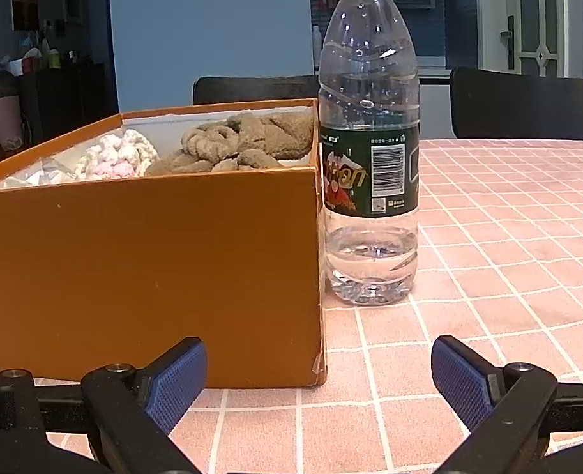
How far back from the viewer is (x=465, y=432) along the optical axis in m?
0.181

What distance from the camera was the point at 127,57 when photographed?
5.822 ft

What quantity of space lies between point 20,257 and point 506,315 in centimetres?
26.4

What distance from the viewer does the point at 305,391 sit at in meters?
0.216

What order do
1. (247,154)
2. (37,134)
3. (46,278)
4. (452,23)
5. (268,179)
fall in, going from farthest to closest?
(37,134) > (452,23) > (247,154) > (46,278) > (268,179)

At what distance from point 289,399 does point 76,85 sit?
3.109 metres

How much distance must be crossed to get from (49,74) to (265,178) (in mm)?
2901

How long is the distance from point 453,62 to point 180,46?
1284mm

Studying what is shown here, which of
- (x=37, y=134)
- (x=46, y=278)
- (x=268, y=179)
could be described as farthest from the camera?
(x=37, y=134)

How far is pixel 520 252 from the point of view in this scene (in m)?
0.335

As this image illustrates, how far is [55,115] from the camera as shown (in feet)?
8.405

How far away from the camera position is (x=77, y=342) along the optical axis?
8.39 inches

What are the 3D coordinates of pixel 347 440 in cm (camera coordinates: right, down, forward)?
(2.2, 8.5, 18.5)

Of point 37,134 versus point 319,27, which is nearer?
point 319,27

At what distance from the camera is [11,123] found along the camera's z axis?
2.252 m

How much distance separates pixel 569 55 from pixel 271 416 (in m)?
1.319

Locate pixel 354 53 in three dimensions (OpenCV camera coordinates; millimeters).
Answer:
(32, -95, 233)

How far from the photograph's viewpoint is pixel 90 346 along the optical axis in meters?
0.213

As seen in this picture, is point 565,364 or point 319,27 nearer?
point 565,364

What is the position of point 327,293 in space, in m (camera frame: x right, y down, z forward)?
(0.023, 0.035, 0.297)

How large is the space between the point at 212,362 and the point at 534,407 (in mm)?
159

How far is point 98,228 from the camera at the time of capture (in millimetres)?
186
